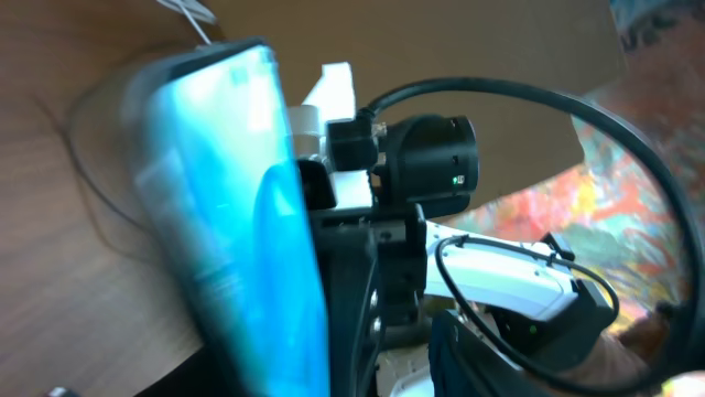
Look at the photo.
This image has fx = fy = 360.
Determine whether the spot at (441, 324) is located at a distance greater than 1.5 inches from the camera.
yes
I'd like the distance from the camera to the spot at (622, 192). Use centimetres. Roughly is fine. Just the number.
227
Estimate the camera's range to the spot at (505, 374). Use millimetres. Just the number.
61
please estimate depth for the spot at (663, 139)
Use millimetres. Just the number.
2116
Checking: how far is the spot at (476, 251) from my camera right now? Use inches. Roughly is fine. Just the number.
12
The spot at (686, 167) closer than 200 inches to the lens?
yes
